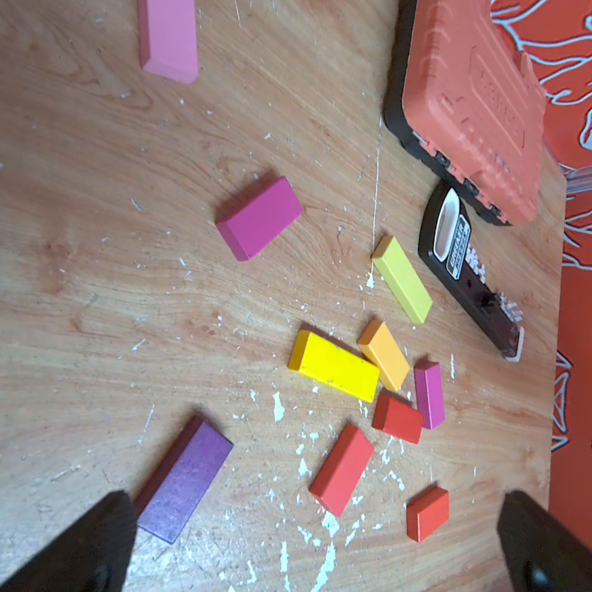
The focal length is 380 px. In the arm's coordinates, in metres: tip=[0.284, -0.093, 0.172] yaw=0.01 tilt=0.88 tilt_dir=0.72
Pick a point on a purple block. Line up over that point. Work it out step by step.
Purple block: pixel (185, 480)
Going straight down, the gripper lands at: (126, 407)
Error right in the picture ≈ 0.029 m
Error up in the picture ≈ -0.040 m
Picture right, in the arm's axes = (cos(yaw), sin(yaw)) = (cos(0.01), sin(0.01)) = (1.000, 0.010)
Picture up, in the arm's axes = (-sin(yaw), cos(yaw)) = (-0.010, 1.000)
Move = error right · picture right + error up · picture up = 0.029 · (1.000, 0.010) + (-0.040) · (-0.010, 1.000) = (0.029, -0.040) m
Target = tip + move = (0.284, -0.093) + (0.029, -0.040) = (0.313, -0.133) m
Length of the move = √(0.029² + (-0.040)²) = 0.049 m
Already lined up (within 0.02 m)? 0.049 ≥ 0.02, so no
